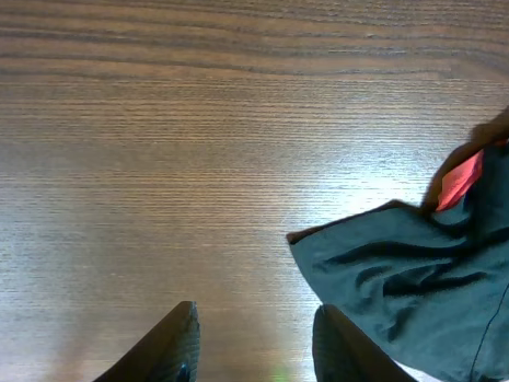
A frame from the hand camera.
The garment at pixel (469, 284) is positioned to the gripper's right.
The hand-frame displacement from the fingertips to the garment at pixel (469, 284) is 14.4 cm right, 8.6 cm down and 12.0 cm forward.
